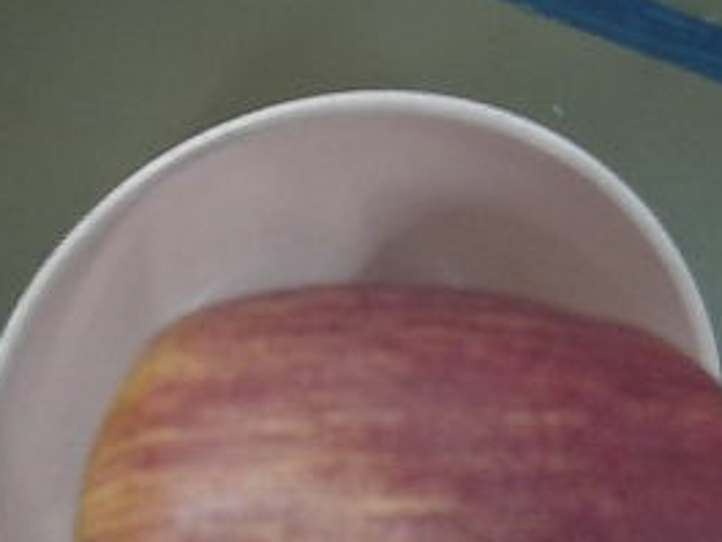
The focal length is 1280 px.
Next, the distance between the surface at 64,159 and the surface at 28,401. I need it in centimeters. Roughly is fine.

The 3D distance between the surface at 64,159 and the surface at 28,401 comes to 6cm.

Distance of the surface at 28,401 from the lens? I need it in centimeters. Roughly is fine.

From the lens, the surface at 28,401 is about 19cm away.

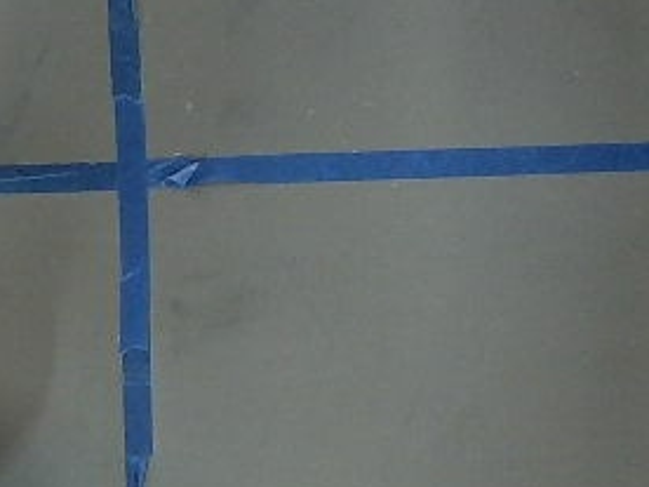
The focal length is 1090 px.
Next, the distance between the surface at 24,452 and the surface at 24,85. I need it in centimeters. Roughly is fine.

The 3D distance between the surface at 24,452 and the surface at 24,85 comes to 13cm.

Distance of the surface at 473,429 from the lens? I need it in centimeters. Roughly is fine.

From the lens, the surface at 473,429 is about 40cm away.

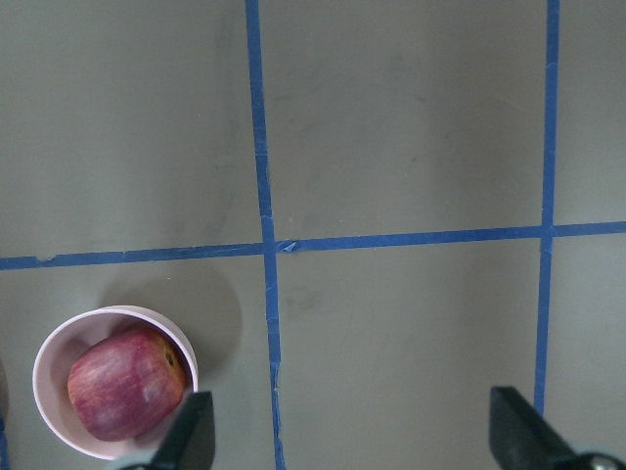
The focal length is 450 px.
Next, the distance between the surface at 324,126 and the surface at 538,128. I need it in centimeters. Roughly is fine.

The 3D distance between the surface at 324,126 and the surface at 538,128 comes to 17cm.

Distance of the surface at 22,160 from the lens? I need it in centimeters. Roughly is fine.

From the lens, the surface at 22,160 is about 35cm away.

